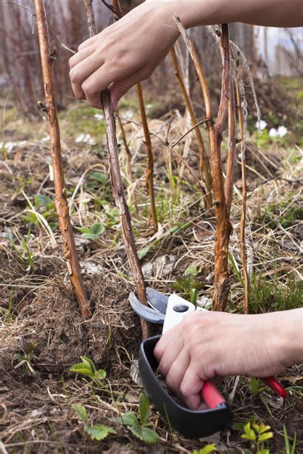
Please work out how wide the dry stalk at (215, 164) is. (in cm)
=> 1.5
Checking: how far is the pruning shears at (153, 385) from my camera right now? (in cm)
=> 96.0
I need the actual distance from the dry stalk at (215, 164) to the small weed at (141, 424), not the on-screen one. (in cm)
=> 38.5
How much distance separates the camera from the dry stalk at (215, 164)? (in cm)
=> 106.6
